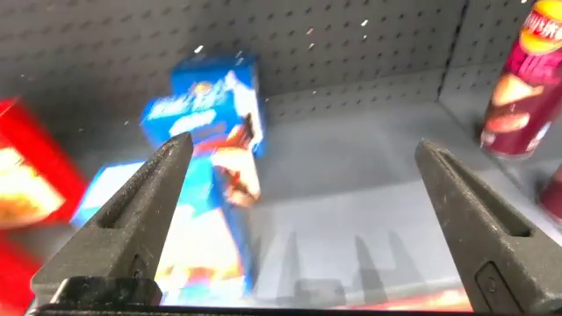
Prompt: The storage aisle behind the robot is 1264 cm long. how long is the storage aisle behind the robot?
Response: The storage aisle behind the robot is 1264 cm long.

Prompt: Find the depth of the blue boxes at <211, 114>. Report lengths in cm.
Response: About 26.0 cm

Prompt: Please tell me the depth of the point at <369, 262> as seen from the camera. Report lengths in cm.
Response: About 29.0 cm

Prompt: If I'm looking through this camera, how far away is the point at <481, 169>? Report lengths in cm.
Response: About 36.0 cm

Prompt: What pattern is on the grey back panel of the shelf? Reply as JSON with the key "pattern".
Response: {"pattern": "rows of small perforated holes"}

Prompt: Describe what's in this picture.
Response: A gripper's two dark fingers reach toward a grey shelf holding blue and red packages on the left and a dark red can on the right.

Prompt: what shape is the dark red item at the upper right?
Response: Cylindrical, like a can

